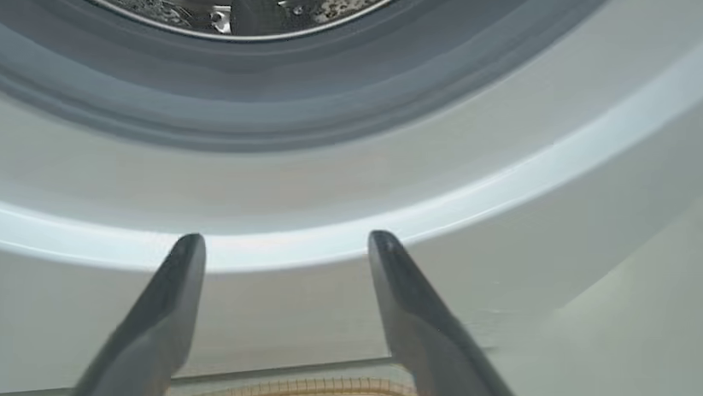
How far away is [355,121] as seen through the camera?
0.171m

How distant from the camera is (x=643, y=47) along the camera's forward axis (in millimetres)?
180

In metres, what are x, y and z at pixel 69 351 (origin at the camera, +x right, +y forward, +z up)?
(-0.183, 0.253, -0.102)

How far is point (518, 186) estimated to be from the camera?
0.218 m

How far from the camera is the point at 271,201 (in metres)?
0.204

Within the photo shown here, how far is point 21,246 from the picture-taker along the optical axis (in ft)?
0.542

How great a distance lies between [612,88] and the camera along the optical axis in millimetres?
194

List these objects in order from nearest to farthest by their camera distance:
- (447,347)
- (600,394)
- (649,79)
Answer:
(447,347) < (649,79) < (600,394)

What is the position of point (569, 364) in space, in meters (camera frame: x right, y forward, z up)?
(0.215, 0.466, -0.166)

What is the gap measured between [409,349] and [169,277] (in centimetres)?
4.7

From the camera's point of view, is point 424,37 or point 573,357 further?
point 573,357

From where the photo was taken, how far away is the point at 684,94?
0.190 metres

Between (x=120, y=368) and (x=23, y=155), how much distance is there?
0.135 meters

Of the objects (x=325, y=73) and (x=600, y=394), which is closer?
(x=325, y=73)

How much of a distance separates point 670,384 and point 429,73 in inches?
19.51

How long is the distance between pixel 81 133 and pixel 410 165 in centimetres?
14.5

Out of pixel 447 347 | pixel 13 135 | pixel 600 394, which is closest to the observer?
pixel 447 347

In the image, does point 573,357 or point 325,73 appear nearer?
point 325,73

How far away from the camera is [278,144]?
176mm

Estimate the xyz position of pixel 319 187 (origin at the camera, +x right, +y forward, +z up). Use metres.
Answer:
(-0.015, 0.204, 0.004)

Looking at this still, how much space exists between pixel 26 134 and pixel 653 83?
0.848ft

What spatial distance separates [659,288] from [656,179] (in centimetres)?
41.3

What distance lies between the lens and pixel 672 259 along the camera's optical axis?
60.7cm
